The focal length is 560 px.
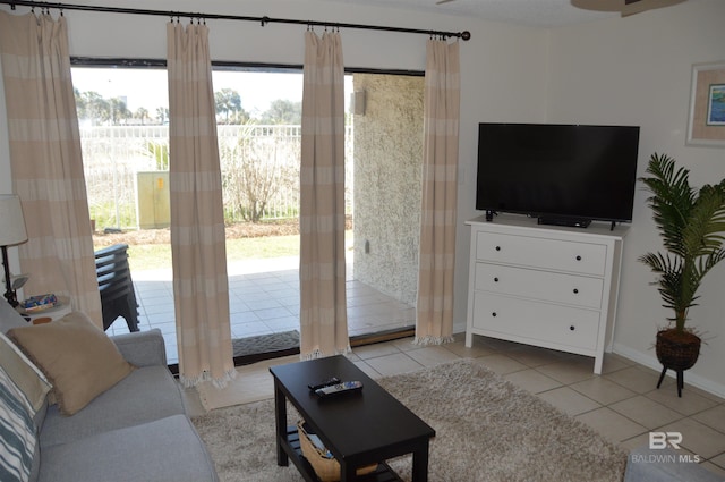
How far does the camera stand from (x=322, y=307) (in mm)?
3893

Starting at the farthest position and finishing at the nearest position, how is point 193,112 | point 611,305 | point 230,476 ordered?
point 611,305, point 193,112, point 230,476

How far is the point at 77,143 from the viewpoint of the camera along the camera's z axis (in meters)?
3.08

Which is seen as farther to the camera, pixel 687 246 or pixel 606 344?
pixel 606 344

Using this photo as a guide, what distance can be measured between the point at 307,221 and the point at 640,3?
2.46 metres

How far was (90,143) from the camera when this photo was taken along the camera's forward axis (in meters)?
3.35

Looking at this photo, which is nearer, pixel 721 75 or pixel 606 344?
pixel 721 75

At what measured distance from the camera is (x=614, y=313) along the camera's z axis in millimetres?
4137

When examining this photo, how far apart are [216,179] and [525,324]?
7.73 ft

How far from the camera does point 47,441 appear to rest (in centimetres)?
216

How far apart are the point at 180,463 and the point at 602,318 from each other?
9.41 ft

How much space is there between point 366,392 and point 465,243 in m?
2.31

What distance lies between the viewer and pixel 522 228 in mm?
3898

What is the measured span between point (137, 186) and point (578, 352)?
3142 mm

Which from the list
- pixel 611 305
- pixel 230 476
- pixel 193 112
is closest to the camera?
pixel 230 476

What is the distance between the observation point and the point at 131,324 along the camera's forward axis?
3.81 m

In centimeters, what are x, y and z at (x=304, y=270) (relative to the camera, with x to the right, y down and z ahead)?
(-40, 20, 379)

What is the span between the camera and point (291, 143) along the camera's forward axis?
13.0 ft

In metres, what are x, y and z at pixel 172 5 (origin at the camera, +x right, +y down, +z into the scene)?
(-1.10, -1.37, 3.24)

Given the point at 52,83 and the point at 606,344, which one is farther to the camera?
the point at 606,344

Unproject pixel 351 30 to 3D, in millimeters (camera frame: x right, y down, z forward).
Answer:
(-73, -1420, 3756)

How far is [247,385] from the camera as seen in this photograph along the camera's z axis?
357cm

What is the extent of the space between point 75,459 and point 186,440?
375 millimetres
